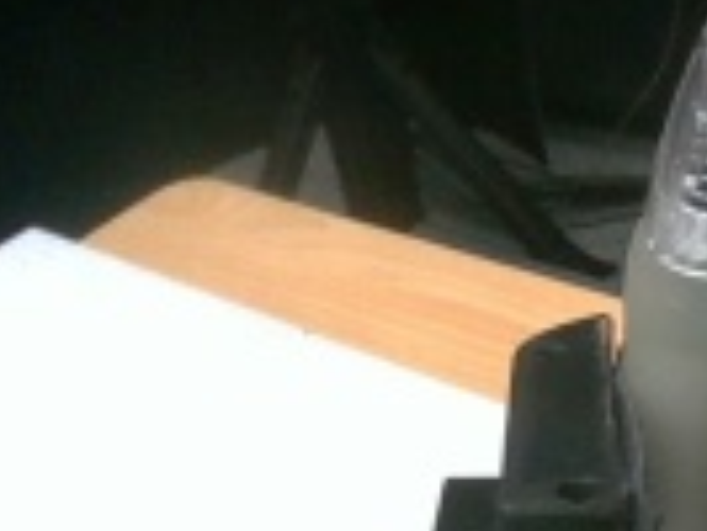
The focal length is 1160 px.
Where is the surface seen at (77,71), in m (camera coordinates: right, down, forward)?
(-0.282, -0.202, 1.313)

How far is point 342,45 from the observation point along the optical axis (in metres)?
1.60

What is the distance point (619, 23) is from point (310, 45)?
413 mm

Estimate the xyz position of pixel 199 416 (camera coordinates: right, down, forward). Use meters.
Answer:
(-0.058, 0.060, 0.466)

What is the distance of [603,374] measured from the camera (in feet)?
0.30

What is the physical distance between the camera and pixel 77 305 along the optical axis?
1.821 feet

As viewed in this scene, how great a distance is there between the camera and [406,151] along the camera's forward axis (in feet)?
5.57

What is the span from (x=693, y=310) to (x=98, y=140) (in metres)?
1.31

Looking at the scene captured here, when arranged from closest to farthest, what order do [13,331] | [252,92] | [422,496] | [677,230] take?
[677,230] → [422,496] → [13,331] → [252,92]

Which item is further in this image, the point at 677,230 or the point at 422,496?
the point at 422,496

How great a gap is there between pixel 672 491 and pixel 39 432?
41.9cm

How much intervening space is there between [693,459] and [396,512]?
316 millimetres

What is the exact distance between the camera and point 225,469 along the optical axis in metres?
0.44

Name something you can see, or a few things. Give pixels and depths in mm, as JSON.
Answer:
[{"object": "pen", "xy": [704, 257], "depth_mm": 83}]

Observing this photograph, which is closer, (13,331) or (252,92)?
(13,331)

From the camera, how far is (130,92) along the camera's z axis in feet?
4.52

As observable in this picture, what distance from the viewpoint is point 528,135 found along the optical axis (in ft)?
5.54

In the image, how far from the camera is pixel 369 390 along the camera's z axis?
45.6cm
